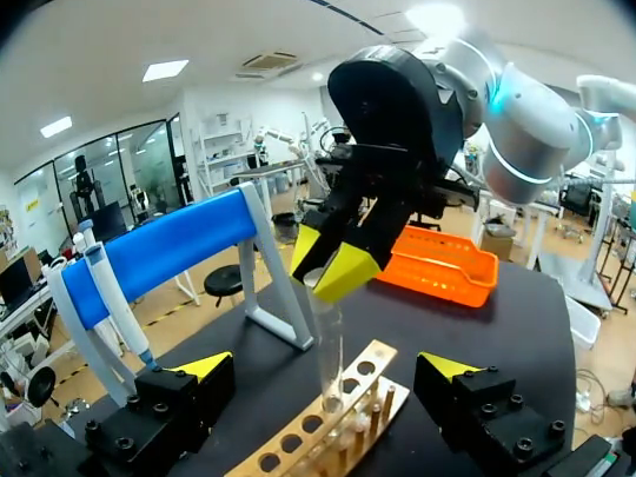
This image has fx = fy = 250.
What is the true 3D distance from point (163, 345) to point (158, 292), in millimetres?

843 millimetres

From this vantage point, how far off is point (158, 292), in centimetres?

205.8 centimetres

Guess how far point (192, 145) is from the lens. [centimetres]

410.1 centimetres

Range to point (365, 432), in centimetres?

22.8 centimetres

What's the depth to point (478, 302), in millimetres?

414 millimetres

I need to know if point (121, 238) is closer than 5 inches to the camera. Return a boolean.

False

